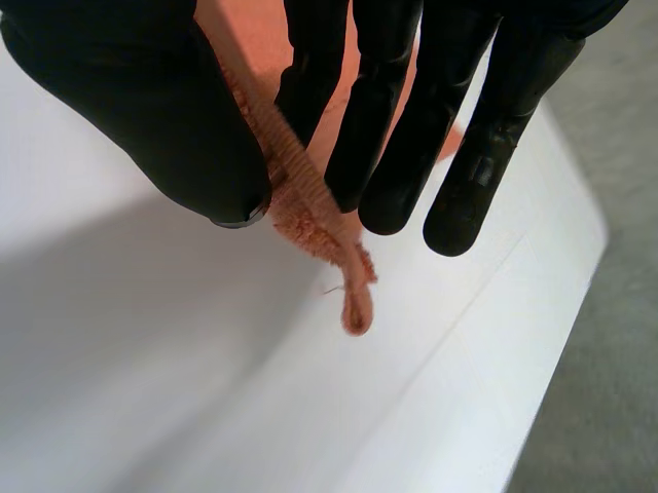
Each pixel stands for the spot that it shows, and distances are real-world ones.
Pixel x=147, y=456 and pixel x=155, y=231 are 111 mm apart.
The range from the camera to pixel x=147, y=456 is 190 mm.
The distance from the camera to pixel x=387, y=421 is 273 mm.
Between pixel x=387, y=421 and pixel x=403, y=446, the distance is 23 mm.
